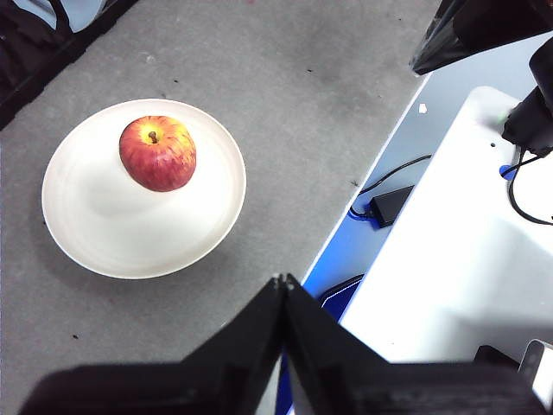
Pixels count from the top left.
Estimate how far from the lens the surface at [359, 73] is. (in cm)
Somewhere near 50.2 centimeters.
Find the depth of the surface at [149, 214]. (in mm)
Its depth is about 408 millimeters.
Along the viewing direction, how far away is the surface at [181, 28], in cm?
Approximately 50.9 centimeters.
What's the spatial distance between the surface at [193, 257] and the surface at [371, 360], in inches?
It comes to 12.8 inches.
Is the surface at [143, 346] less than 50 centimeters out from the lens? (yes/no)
Yes
